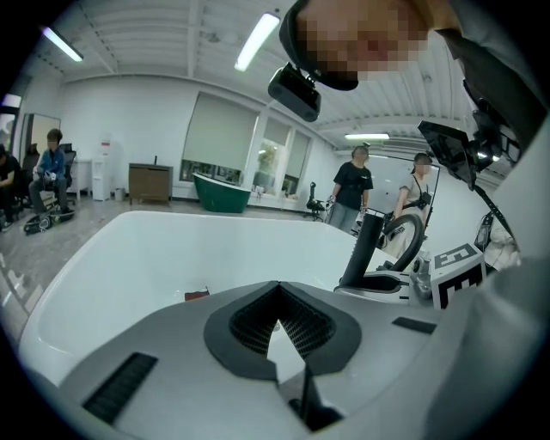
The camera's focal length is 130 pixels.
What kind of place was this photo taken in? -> It is a bright indoor room with white walls, a white ceiling and several windows.
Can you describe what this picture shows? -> A fisheye view from a gripper shows a large white tub up close, a person in a cap leaning in from above, and other people standing and sitting around the room behind.
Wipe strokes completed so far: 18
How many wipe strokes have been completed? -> 18 wipe strokes
Compare the depth of the tub seen at (292, 245) and the spot at pixel (337, 158); which is closer to the camera? -> The tub seen at (292, 245).
Out of the spot at pixel (193, 171) and the spot at pixel (157, 256), which is closer in? -> The spot at pixel (157, 256).
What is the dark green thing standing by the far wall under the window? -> A bathtub
